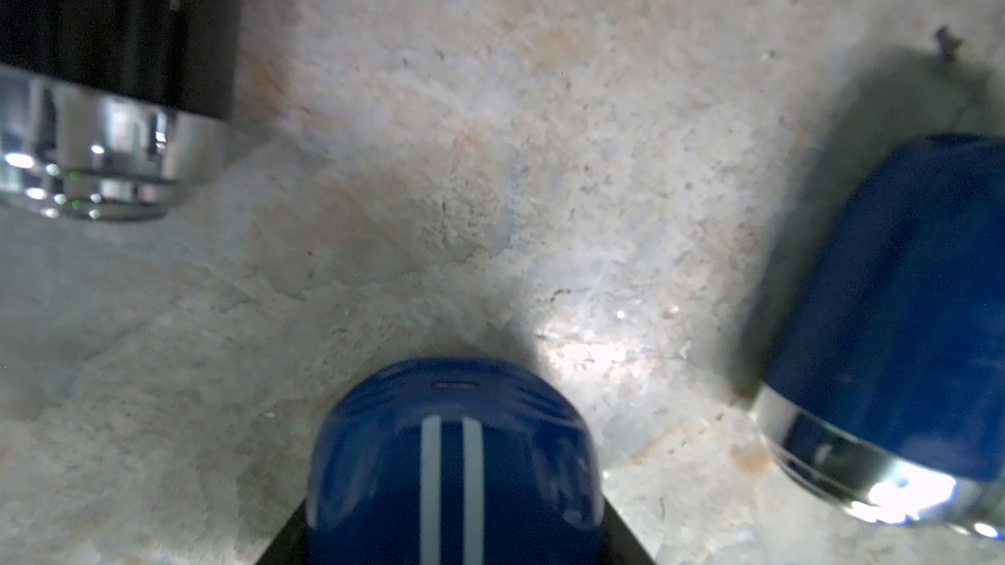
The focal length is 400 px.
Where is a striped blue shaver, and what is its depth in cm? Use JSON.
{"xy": [454, 457], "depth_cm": 6.3}
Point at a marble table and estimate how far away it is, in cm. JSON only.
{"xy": [506, 101], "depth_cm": 7.5}
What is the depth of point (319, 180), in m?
0.077
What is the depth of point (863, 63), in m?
0.078
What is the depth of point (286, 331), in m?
0.085
